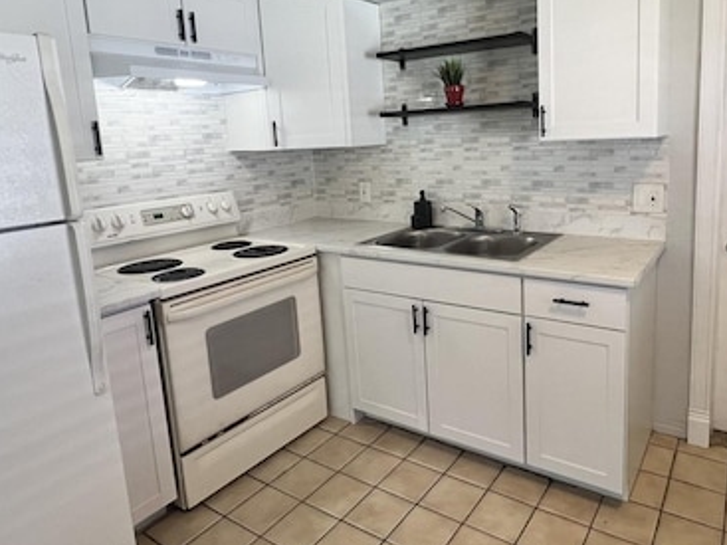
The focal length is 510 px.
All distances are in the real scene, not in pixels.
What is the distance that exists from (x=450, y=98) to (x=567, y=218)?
825 mm

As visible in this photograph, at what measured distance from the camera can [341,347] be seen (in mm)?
2663

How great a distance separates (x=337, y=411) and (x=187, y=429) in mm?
821

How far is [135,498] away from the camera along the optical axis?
210 centimetres

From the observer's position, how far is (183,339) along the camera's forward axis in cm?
213

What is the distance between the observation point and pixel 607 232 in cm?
223

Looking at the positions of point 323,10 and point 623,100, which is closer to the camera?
point 623,100

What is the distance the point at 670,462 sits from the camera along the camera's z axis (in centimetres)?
213

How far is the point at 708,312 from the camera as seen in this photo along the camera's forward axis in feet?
6.70

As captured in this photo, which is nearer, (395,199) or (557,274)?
(557,274)

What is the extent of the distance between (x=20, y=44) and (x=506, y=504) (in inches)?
85.9

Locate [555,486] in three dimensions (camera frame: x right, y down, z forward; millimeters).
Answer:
(801, 860, 2116)

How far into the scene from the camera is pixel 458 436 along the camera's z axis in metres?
2.32

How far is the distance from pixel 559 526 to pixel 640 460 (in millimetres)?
514

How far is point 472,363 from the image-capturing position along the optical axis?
217 cm

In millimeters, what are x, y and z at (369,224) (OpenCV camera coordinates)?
(59, -296, 3042)

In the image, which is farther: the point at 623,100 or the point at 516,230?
the point at 516,230

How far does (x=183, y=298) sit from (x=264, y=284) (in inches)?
14.5

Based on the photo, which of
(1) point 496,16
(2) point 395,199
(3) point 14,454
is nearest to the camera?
(3) point 14,454

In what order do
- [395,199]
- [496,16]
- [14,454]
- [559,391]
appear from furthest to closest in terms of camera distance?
[395,199]
[496,16]
[559,391]
[14,454]

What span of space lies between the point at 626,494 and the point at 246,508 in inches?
58.4

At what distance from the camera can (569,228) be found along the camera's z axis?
233 cm

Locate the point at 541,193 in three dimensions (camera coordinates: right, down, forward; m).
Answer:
(0.89, -0.39, 2.39)
